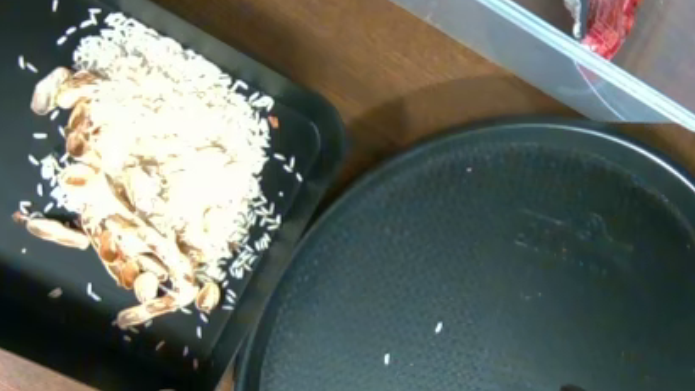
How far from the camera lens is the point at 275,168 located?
12.74 inches

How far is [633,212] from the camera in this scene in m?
0.353

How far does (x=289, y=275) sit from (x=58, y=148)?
0.472 ft

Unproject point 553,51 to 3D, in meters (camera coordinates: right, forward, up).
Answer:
(0.098, 0.259, 0.068)

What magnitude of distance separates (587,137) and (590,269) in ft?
0.285

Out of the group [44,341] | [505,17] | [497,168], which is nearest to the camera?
[505,17]

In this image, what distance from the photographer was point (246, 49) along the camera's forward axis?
12.70 inches

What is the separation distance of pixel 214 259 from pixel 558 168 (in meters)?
0.219

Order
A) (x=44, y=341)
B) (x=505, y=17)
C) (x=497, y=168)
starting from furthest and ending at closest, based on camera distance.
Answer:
(x=497, y=168) → (x=44, y=341) → (x=505, y=17)

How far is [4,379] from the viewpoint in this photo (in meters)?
0.313

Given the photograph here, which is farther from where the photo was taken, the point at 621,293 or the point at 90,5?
the point at 621,293

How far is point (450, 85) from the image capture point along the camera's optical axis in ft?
1.111

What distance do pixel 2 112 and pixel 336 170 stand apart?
0.182 m

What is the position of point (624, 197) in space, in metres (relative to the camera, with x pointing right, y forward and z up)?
(0.182, 0.352, -0.001)

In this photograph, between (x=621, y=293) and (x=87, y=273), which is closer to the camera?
(x=87, y=273)

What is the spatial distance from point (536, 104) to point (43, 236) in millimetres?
301

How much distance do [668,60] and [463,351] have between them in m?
0.233

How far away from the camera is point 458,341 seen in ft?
1.129

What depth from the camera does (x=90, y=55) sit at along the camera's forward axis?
0.307 metres

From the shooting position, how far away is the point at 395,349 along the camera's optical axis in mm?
340

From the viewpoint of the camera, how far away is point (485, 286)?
1.129 ft

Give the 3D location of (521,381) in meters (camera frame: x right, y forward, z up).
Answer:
(0.115, 0.351, -0.123)
